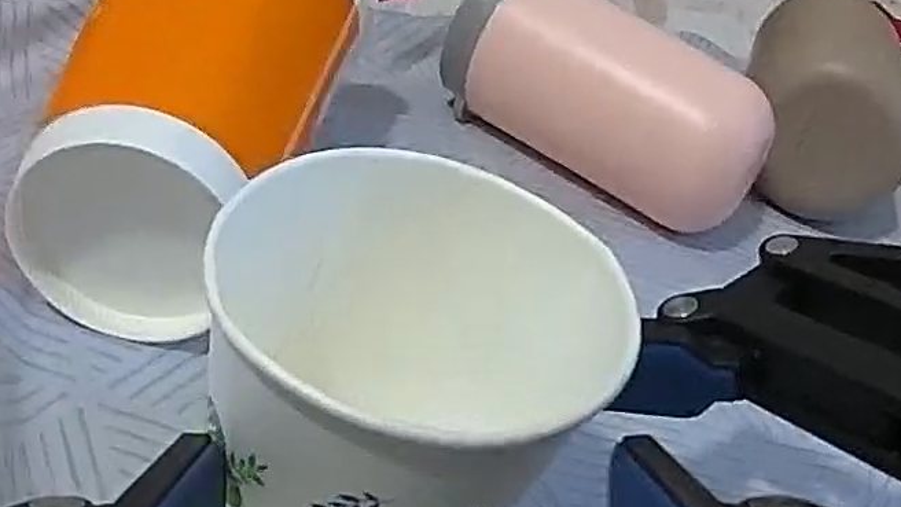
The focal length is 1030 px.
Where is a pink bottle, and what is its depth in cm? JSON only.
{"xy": [672, 133], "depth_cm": 34.1}
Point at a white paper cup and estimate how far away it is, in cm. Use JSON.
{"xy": [412, 326], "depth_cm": 18.0}
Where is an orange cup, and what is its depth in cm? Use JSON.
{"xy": [223, 28], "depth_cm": 26.3}
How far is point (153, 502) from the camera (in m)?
0.117
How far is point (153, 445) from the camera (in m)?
0.222
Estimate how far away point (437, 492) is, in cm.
13.7
